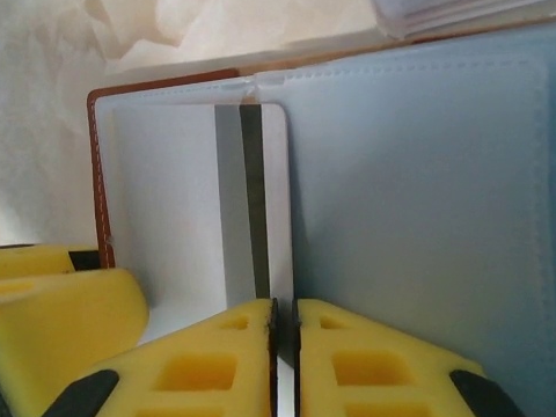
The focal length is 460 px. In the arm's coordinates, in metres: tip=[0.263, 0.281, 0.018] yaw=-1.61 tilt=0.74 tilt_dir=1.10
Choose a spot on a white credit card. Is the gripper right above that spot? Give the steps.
White credit card: pixel (275, 204)
Spot straight below the gripper: (313, 305)
Error right in the picture ≈ -0.001 m
Error up in the picture ≈ 0.025 m
Picture right, in the arm's axes = (cos(yaw), sin(yaw)) = (cos(-1.61), sin(-1.61)) = (-0.039, -0.999)
Picture up, in the arm's axes = (-sin(yaw), cos(yaw)) = (0.999, -0.039)
Move = error right × picture right + error up × picture up = -0.001 × (-0.039, -0.999) + 0.025 × (0.999, -0.039) = (0.025, 0.000) m
New position = tip + move = (0.263, 0.281) + (0.025, 0.000) = (0.288, 0.281) m
Distance to move = √(0.025² + 0.000²) = 0.025 m
Lined up (within 0.02 m)? 0.025 ≥ 0.02, so no
